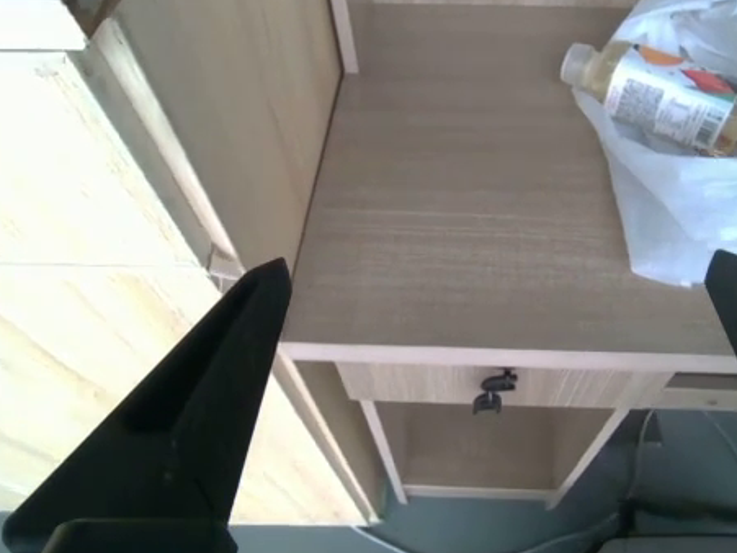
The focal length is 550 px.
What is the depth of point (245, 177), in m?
0.329
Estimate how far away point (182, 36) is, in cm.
24.9
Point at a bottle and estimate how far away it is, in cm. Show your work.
Position in the image: (687, 103)
Edge pixels: (645, 130), (670, 54)
Apparent size = √((670 − 645)² + (130 − 54)²) = 80 px
Physical size ≈ 6.8 cm
Distance = focal length × physical size / apparent size = 550 × 6.8 / 80 = 46.8 cm
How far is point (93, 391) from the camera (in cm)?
44.8
